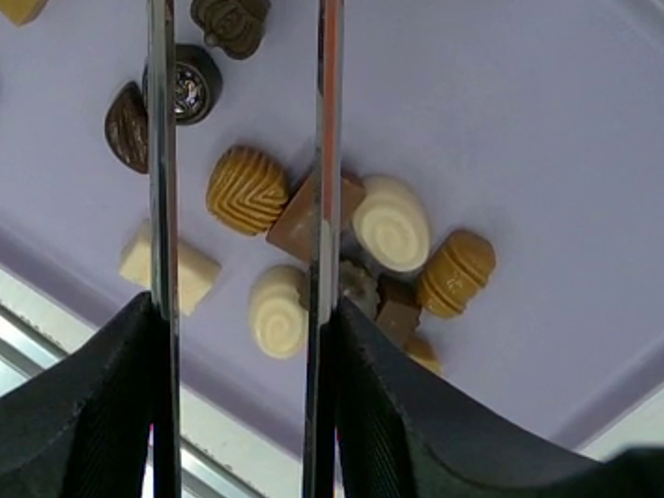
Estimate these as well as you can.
**Question:** What distance is the lavender tray at (629, 146) from the camera at?
a) 2814 millimeters
b) 588 millimeters
c) 268 millimeters
d) 1286 millimeters
**Answer:** c

**Question:** From the camera's point of view, is point (434, 446) or the chocolate at (249, 188) farther away?
a) point (434, 446)
b) the chocolate at (249, 188)
**Answer:** b

**Question:** is point (144, 311) behind point (204, 399) depth-wise
a) No
b) Yes
**Answer:** a

**Question:** Depth to point (43, 263), please.
a) 511 millimeters
b) 160 millimeters
c) 286 millimeters
**Answer:** c

**Question:** Tell me the distance from the viewpoint to point (290, 384).
a) 174 millimeters
b) 572 millimeters
c) 315 millimeters
**Answer:** c

**Question:** Along the viewing direction, how far away is point (135, 253)?
a) 144 millimeters
b) 77 millimeters
c) 271 millimeters
**Answer:** c

**Question:** How much is the distance from the lavender tray at (629, 146) to the chocolate at (249, 188)?
a) 268 millimeters
b) 68 millimeters
c) 135 millimeters
**Answer:** c

